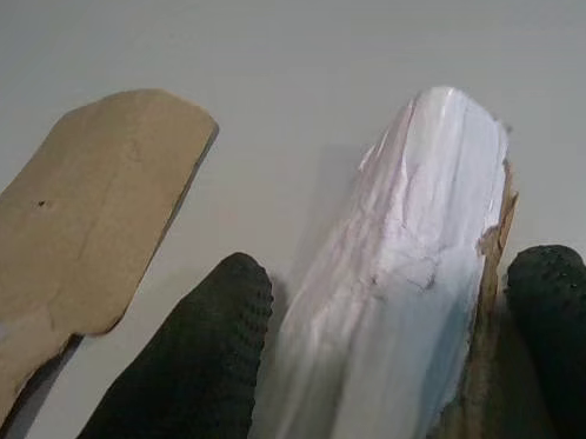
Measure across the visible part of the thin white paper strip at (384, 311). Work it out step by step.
Actual size ≈ 3.6 cm
Edge pixels: (299, 290), (469, 333)
Apparent size = √((469 - 299)² + (333 - 290)²) = 175 px
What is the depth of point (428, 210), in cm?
9.7
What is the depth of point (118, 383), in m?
0.07
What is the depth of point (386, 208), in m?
0.10
